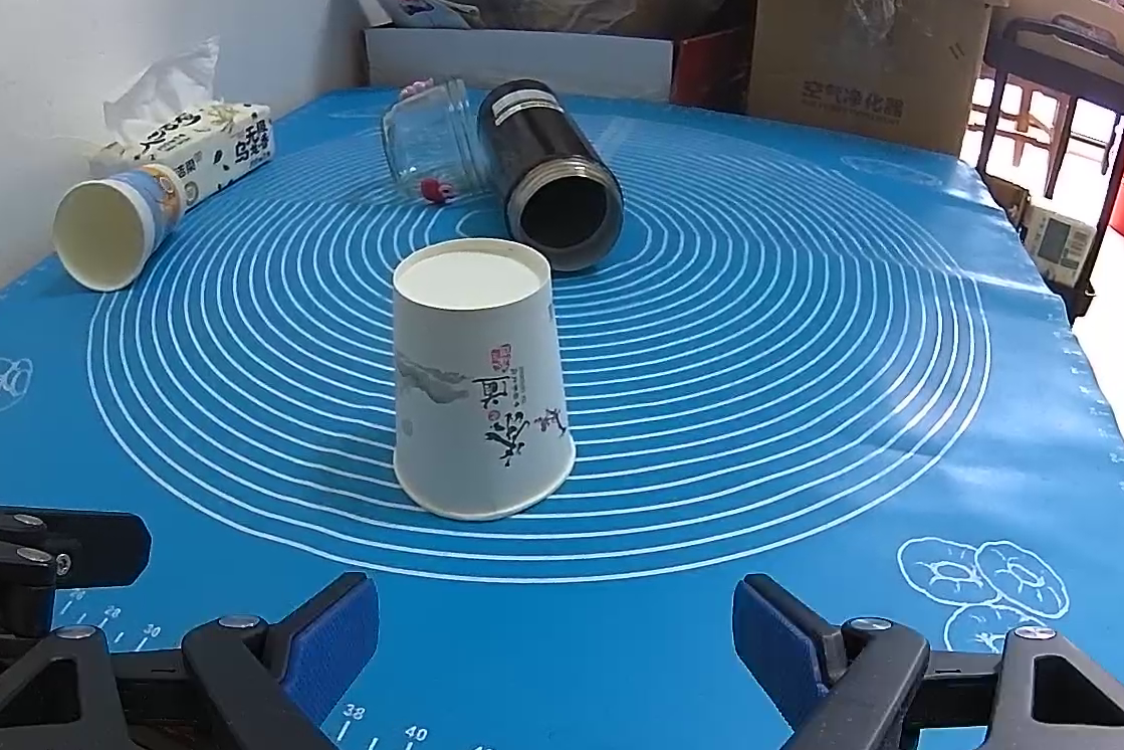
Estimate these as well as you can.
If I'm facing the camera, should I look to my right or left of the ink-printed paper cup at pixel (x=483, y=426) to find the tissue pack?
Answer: right
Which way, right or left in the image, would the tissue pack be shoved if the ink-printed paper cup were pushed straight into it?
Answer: left
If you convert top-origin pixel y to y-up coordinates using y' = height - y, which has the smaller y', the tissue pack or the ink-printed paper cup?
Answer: the ink-printed paper cup
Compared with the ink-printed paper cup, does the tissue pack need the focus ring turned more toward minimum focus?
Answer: no
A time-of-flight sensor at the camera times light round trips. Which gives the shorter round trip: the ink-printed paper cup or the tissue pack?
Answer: the ink-printed paper cup
